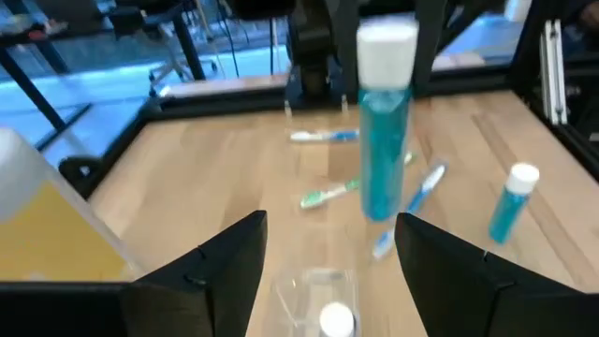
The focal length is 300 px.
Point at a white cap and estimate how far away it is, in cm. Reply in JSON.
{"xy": [387, 36], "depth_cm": 11.0}
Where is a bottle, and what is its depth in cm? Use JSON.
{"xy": [522, 178], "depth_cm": 27.4}
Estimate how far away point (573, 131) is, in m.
0.432
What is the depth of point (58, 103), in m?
3.059
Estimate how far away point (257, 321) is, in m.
0.302
